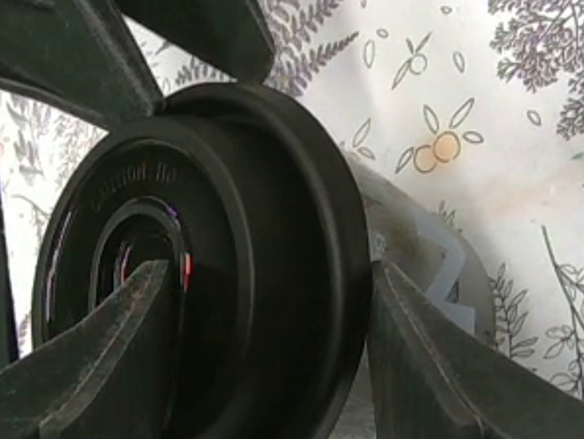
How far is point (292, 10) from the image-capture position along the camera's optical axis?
0.292 meters

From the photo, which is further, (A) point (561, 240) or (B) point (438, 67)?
(B) point (438, 67)

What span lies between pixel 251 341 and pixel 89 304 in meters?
0.049

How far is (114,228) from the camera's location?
160 millimetres

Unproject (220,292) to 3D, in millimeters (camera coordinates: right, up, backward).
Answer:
(-13, -13, -138)

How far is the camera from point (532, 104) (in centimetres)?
22.3

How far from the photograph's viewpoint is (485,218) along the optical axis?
0.226 meters

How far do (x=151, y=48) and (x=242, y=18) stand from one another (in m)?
0.153

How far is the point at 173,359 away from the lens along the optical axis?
9.7 centimetres

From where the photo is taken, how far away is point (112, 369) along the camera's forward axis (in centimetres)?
9.3

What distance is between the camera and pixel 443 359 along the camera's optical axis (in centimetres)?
9.6

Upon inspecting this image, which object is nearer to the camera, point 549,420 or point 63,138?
point 549,420

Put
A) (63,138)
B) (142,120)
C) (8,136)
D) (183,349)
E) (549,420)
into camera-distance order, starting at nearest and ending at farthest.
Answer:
(549,420), (183,349), (142,120), (63,138), (8,136)

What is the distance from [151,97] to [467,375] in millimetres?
102

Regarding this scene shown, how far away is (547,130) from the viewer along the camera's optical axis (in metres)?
0.219

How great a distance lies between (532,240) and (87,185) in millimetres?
122

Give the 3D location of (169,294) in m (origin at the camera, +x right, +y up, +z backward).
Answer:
(-0.021, -0.013, -0.130)

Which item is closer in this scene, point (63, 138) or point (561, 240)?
point (561, 240)

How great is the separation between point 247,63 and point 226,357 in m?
0.099

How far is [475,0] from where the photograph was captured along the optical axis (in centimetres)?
24.2

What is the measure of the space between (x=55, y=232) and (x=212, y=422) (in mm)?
84

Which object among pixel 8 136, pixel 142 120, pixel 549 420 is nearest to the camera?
pixel 549 420

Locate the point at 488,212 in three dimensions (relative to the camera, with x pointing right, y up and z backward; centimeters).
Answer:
(5.7, 0.2, -22.6)
